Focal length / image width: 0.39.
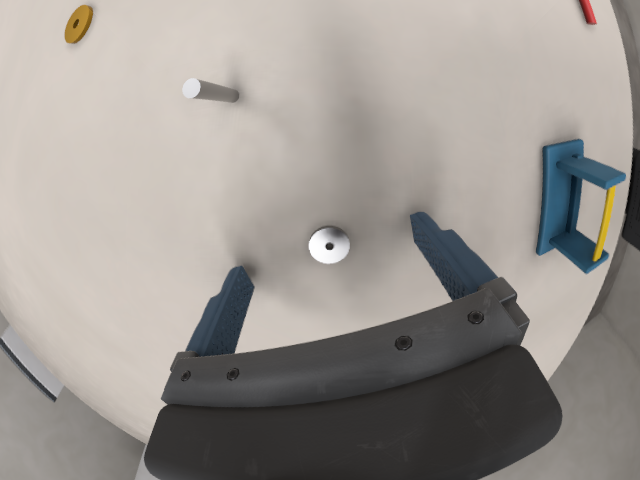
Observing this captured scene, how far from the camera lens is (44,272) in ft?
0.593

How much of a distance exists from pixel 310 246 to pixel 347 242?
0.024m

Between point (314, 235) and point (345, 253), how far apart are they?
2.4cm

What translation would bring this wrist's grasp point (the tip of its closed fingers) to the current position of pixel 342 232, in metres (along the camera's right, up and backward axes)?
(0.010, 0.013, 0.001)

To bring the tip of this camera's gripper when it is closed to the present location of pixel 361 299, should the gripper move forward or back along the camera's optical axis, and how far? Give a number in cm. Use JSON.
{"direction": "forward", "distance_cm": 3.0}

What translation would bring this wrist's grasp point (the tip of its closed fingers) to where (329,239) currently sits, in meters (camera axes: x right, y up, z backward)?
(0.002, 0.009, -0.001)

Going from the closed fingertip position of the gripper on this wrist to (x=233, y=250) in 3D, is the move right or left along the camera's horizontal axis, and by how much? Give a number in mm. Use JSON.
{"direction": "left", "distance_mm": 64}

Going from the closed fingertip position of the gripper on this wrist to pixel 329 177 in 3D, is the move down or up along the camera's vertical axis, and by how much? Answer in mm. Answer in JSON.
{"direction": "up", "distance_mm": 45}

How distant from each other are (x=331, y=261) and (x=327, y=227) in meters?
0.025

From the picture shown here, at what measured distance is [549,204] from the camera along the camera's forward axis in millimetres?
137

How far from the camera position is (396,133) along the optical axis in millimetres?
128

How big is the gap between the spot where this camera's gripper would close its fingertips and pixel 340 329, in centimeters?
8.3

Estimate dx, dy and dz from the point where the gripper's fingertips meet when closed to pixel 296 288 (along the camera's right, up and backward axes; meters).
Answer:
(-0.022, -0.027, -0.024)

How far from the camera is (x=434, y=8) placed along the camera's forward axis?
0.088 meters

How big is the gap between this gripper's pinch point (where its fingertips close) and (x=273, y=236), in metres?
0.036

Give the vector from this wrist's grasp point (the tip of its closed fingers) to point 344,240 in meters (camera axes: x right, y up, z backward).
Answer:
(0.011, 0.008, -0.001)

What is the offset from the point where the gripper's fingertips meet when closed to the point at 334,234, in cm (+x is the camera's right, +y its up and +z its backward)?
(0.5, 1.2, 0.1)

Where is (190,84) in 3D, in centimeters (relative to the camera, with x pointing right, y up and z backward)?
(-4.9, 5.9, -7.2)

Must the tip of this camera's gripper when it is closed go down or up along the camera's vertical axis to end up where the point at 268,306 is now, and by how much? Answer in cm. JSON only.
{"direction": "down", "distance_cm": 4.4}

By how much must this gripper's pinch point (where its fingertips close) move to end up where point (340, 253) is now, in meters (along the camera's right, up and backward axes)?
(0.009, 0.000, -0.006)
